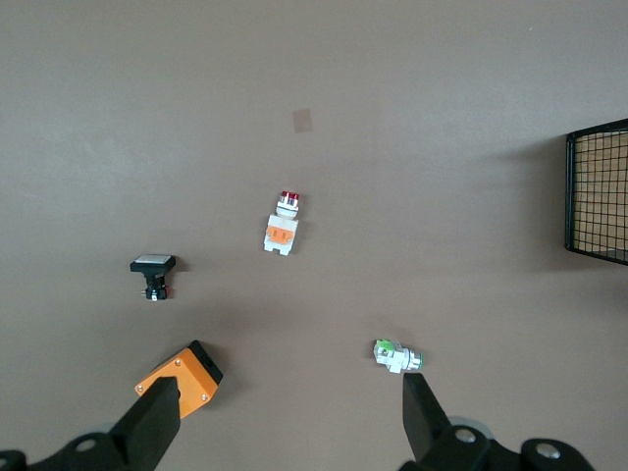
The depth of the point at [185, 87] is 50 centimetres.
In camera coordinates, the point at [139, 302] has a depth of 55 centimetres.
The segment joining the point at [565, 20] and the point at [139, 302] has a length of 68 centimetres.
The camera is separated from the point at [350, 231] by 52 centimetres.
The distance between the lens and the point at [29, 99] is 51 centimetres.
